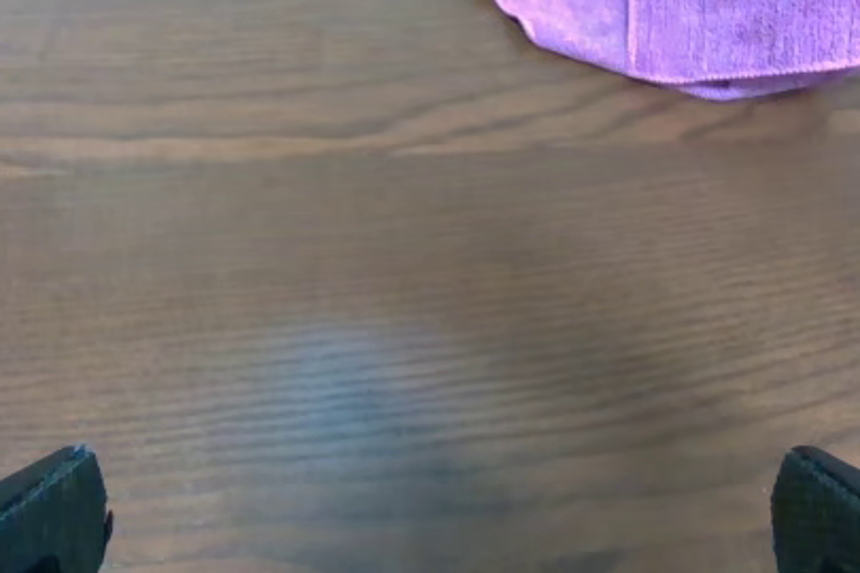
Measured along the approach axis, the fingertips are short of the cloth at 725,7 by 0.282 meters.
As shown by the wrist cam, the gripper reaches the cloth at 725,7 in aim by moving up.
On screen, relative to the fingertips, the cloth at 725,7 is higher.
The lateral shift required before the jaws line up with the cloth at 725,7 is 0.142 meters to the right.
